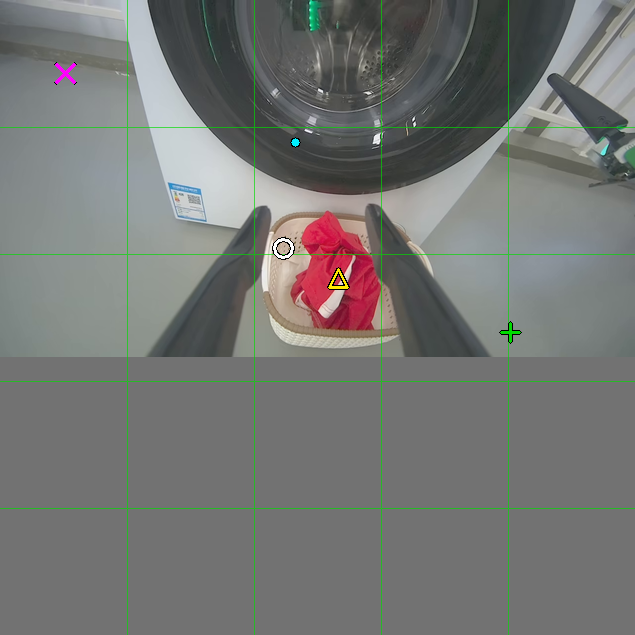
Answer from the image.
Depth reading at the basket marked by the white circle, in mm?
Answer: 488 millimetres
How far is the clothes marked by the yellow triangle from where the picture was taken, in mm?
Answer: 357 millimetres
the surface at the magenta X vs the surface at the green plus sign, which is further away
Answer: the surface at the magenta X
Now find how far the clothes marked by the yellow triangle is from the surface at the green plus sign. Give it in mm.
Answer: 451 millimetres
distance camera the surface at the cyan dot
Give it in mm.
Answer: 378 millimetres
